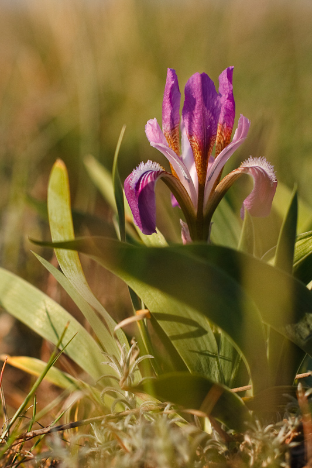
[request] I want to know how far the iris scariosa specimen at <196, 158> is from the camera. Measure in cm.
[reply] 22.3 cm
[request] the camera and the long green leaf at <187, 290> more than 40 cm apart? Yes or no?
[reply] no
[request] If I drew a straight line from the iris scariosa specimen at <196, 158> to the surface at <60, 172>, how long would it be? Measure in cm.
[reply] 5.9 cm
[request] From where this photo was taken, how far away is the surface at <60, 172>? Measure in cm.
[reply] 23.0 cm
